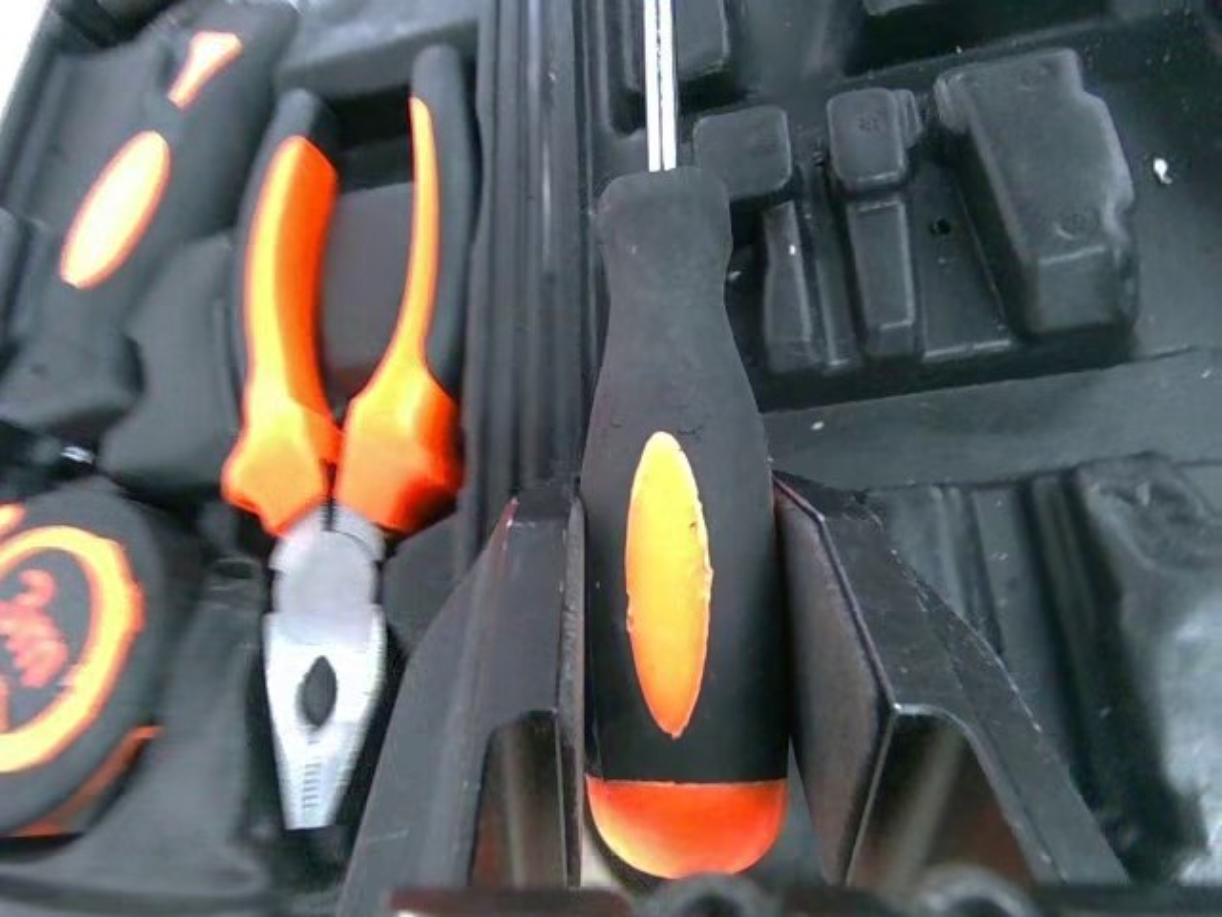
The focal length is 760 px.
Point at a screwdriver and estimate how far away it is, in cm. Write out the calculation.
Pixel: (673, 535)
Edge pixels: (587, 439), (765, 436)
Size in the image = √((765 - 587)² + (439 - 436)²) = 178 px
True size ≈ 2.0 cm
Distance from the camera = focal length × true size / size in the image = 760 × 2.0 / 178 = 8.5 cm
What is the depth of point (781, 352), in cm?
12.3
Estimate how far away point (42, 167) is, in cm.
18.5
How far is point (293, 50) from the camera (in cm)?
17.5
